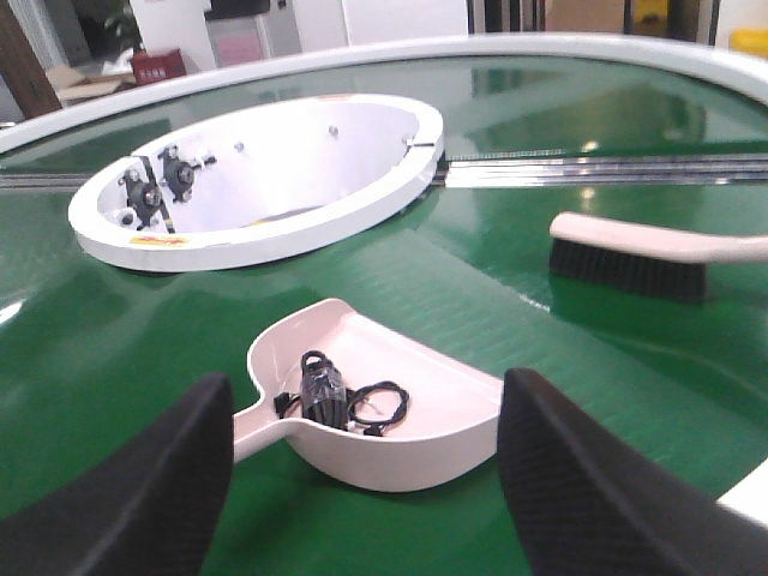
<question>For the next grasp on the dustpan at x=447, y=435, shift left or shift right?</question>
<answer>Right</answer>
<question>How far forward until the jaws are level with the dustpan at x=447, y=435?</question>
<answer>20.5 cm</answer>
<question>From the gripper's perspective, how far above or below its aim is the dustpan at x=447, y=435?</question>
<answer>16.7 cm down</answer>
